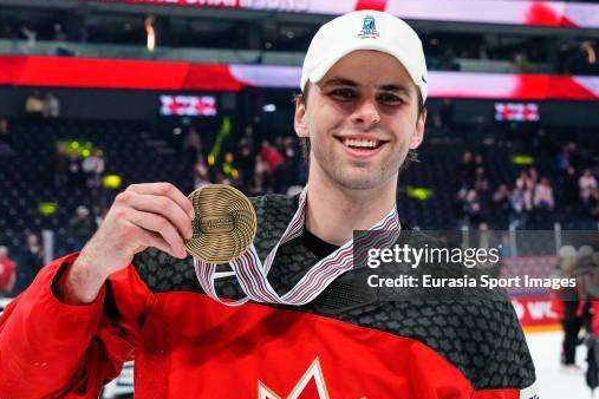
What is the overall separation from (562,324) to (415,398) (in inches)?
293

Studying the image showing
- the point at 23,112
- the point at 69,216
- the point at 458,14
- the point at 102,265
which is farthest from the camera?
the point at 458,14

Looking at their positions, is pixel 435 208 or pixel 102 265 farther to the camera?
pixel 435 208

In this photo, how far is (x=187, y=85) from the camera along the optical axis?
18500 millimetres

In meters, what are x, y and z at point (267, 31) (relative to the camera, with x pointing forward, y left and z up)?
(20.23, 0.72, 3.80)

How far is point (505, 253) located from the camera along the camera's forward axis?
175 centimetres

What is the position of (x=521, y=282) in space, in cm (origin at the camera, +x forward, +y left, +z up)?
(168, -41, -15)

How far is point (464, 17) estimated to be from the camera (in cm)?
2106

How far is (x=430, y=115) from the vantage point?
1981 centimetres

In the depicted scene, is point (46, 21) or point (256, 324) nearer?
point (256, 324)

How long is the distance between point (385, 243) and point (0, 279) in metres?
8.59

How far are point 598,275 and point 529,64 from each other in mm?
20263

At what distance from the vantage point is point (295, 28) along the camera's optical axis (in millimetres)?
20489

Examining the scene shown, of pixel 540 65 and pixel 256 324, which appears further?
pixel 540 65

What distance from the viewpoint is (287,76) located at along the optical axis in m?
18.9

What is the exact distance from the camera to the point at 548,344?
9.94m

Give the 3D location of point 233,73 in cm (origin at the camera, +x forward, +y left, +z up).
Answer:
(1884, 139, 264)

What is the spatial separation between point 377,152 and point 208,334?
1.47 ft

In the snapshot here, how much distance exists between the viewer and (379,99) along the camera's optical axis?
1.65m

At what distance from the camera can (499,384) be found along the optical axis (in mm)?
1614

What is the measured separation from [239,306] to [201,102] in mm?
17156

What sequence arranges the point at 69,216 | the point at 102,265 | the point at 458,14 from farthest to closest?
the point at 458,14
the point at 69,216
the point at 102,265

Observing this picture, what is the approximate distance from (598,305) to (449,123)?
504 inches
